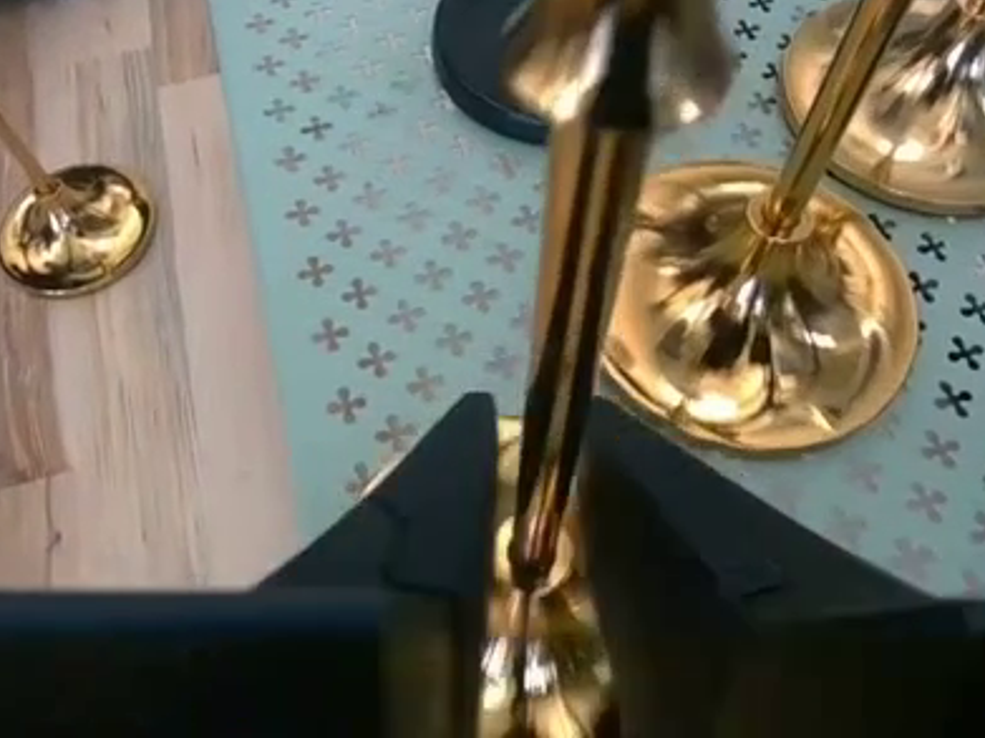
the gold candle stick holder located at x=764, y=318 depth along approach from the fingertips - 3.8 cm
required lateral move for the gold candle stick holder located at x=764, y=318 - right
